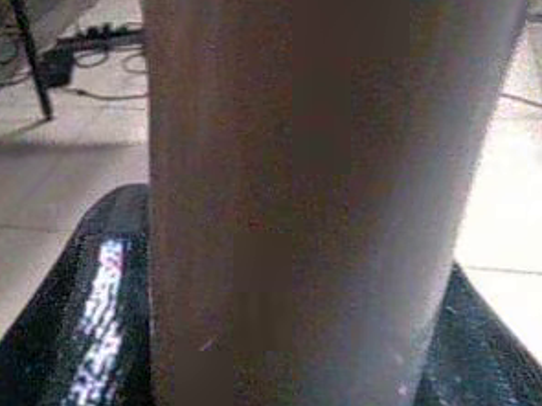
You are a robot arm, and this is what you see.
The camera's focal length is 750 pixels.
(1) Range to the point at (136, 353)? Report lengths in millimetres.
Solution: 62 mm
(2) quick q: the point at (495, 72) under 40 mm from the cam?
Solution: no
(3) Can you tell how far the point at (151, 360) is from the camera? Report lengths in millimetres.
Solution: 62 mm
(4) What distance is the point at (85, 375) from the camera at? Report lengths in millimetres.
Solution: 60 mm
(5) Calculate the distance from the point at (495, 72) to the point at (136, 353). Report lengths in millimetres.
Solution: 36 mm
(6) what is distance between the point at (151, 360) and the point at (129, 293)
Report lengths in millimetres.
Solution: 7 mm
